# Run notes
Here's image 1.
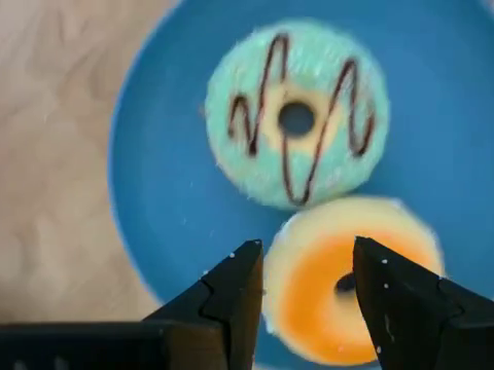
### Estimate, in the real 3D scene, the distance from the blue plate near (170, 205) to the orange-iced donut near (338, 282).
101mm

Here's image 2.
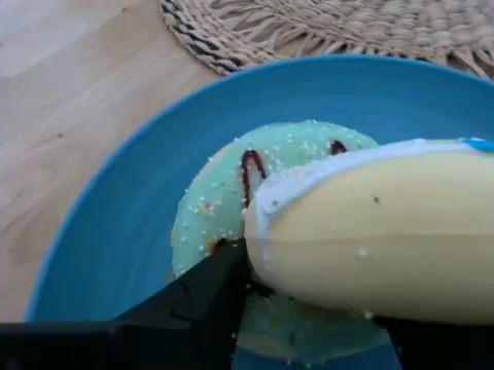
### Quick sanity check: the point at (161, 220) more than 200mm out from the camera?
no

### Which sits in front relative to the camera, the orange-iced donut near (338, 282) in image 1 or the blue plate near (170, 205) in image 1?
the orange-iced donut

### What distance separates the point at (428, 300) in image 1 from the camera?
61mm

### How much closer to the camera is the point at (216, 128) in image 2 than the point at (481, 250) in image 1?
22mm

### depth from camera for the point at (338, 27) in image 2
188mm

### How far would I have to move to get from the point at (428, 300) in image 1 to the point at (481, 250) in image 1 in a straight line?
143mm

